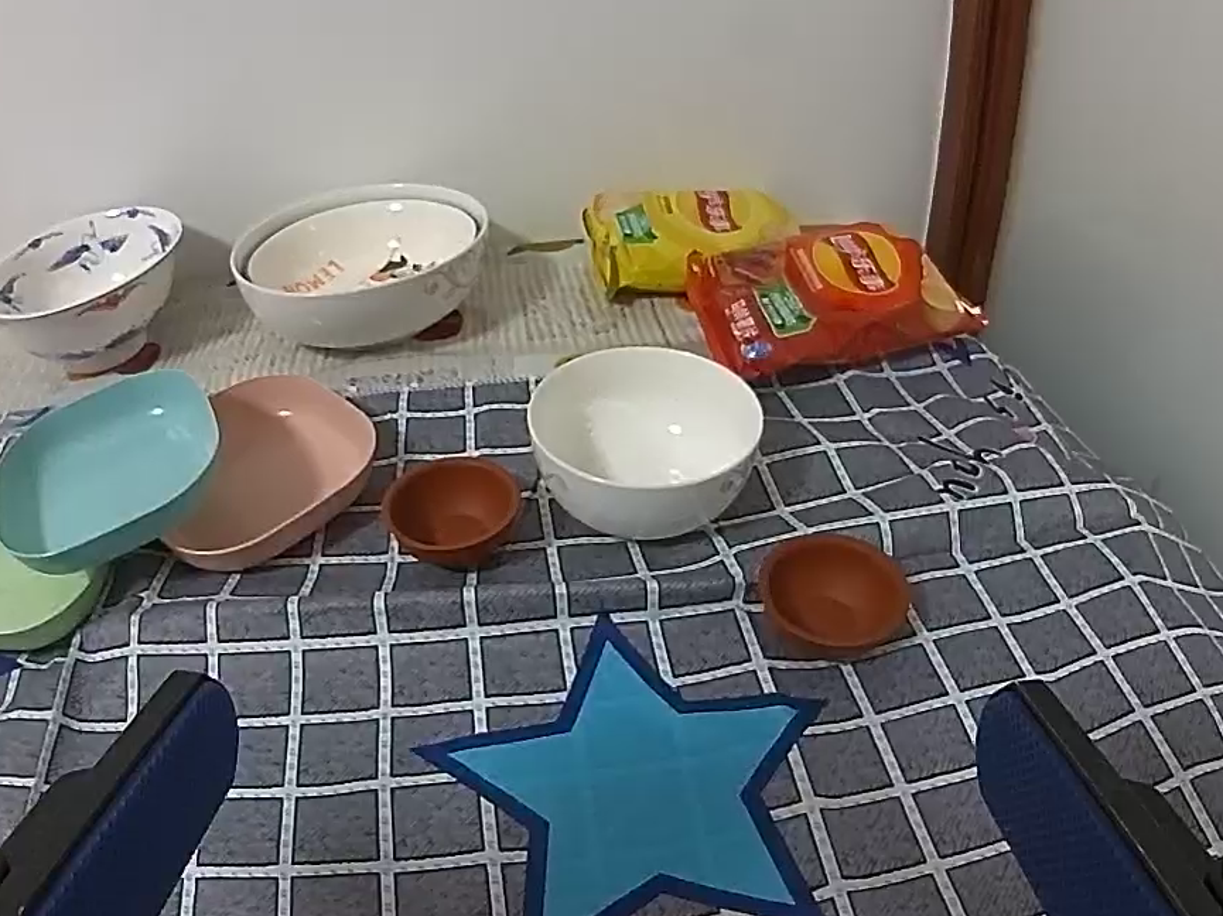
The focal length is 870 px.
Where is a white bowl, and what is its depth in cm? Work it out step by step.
Pixel: (646, 440)
Edge pixels: (530, 443), (761, 443)
Span in pixels = 761 - 530 = 231 px
Actual span: about 12.0 cm
Distance = focal length * actual span / span in pixels = 870 * 12.0 / 231 = 45.2 cm
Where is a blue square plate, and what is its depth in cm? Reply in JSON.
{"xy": [109, 465], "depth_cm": 45.4}
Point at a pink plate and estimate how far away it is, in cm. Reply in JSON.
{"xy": [289, 465], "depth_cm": 49.9}
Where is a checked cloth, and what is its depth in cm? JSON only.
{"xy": [378, 670], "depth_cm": 38.6}
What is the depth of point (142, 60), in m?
0.598
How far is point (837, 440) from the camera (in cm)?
51.3
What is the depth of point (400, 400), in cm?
54.8
